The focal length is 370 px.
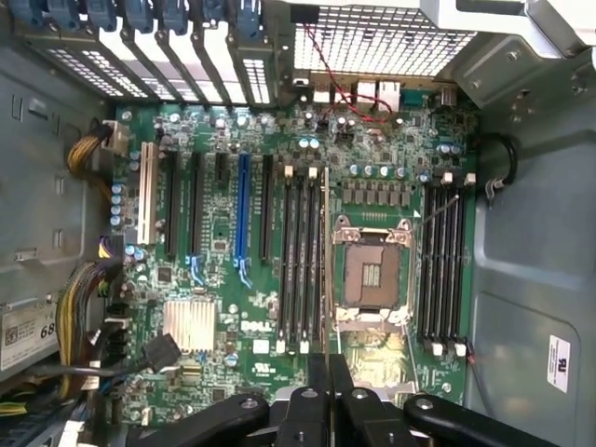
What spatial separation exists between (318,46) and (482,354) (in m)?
0.277

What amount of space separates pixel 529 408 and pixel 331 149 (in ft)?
0.800

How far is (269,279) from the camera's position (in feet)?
1.071

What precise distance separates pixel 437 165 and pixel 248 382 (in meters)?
0.258

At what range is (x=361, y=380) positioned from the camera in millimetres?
329

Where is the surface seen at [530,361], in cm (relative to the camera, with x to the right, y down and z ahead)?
(15.9, 9.2, 24.7)

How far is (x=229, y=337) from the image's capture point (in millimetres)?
326

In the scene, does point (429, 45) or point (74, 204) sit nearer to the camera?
point (429, 45)

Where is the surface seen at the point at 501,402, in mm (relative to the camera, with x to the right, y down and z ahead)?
(156, 134, 277)

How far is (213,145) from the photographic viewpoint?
0.323 meters

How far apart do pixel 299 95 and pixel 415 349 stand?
25.0 cm

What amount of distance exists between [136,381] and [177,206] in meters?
0.158

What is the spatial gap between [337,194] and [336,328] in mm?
118

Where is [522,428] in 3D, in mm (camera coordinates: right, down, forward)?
(156, 139, 251)

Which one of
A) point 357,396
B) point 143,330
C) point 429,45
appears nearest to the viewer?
point 357,396

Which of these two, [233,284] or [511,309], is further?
[233,284]

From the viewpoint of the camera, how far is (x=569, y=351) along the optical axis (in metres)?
0.213

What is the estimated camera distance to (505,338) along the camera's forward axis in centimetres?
27.8

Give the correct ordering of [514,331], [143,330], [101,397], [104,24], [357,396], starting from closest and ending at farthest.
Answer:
[357,396] → [104,24] → [514,331] → [101,397] → [143,330]

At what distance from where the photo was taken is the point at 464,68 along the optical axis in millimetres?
259

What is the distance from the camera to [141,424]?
325mm

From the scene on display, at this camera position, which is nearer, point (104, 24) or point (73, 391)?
point (104, 24)

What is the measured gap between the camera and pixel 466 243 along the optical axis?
0.329m
